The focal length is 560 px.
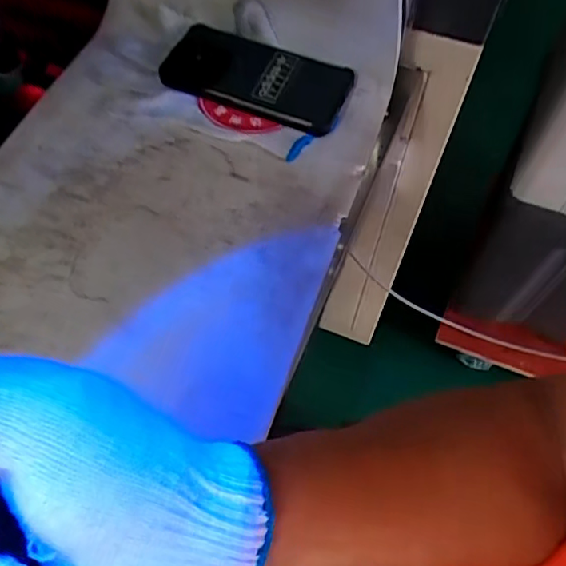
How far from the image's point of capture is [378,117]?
522mm

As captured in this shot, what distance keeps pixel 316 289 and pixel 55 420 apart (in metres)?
0.280

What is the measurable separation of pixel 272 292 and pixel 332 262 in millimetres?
59

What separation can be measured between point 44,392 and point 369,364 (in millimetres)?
987

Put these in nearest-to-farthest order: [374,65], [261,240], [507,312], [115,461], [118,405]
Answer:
[115,461] → [118,405] → [261,240] → [374,65] → [507,312]

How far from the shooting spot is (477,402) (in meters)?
0.329

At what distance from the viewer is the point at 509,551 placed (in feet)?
0.930

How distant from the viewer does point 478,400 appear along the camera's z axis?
1.091 ft

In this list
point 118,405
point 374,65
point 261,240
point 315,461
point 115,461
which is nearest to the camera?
point 115,461

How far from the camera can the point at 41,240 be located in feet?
1.432

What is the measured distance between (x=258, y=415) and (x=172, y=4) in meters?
0.406

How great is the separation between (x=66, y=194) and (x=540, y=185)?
606 millimetres

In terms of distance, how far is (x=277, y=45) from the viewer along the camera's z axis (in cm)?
51.9

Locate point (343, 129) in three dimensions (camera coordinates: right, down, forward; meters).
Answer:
(0.053, -0.134, 0.494)

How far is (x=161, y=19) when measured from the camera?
53.8 cm

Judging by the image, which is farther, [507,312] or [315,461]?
[507,312]

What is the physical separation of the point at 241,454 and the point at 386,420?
0.374ft

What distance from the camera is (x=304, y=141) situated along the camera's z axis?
0.488 meters

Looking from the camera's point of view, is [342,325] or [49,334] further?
[342,325]

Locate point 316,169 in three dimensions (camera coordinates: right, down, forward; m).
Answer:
(0.029, -0.096, 0.478)

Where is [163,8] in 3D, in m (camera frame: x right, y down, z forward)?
(-0.114, -0.261, 0.536)

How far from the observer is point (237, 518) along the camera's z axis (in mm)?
204

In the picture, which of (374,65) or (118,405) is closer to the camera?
(118,405)
